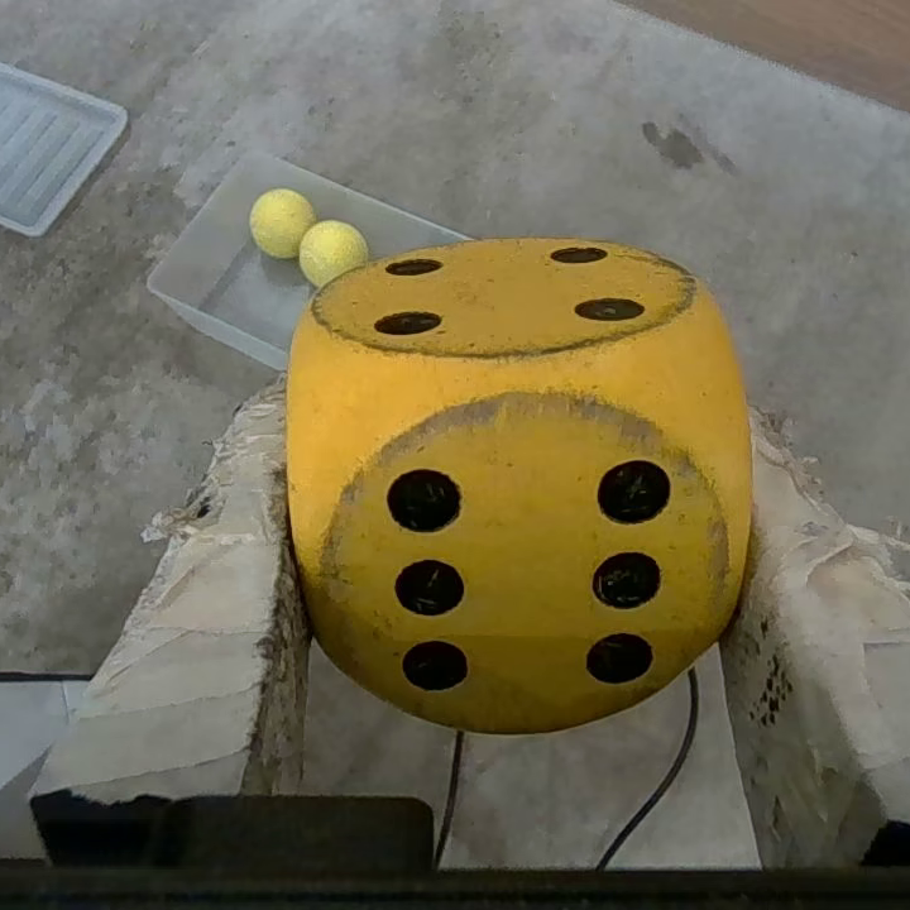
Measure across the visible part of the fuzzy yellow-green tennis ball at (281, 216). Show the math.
Physical size: about 6.5 cm
Edge pixels: (263, 250), (296, 192)
Apparent size = sqrt((296 - 263)^2 + (250 - 192)^2) = 67 px
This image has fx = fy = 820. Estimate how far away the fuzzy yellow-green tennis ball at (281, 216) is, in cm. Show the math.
Depth = focal length * physical size / apparent size = 820 * 6.5 / 67 = 79.6 cm
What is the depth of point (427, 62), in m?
0.922
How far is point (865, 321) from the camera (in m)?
0.766
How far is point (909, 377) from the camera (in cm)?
74.3
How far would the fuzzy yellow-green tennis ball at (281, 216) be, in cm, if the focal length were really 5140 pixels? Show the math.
Depth = focal length * physical size / apparent size = 5140 * 6.5 / 67 = 498.7 cm
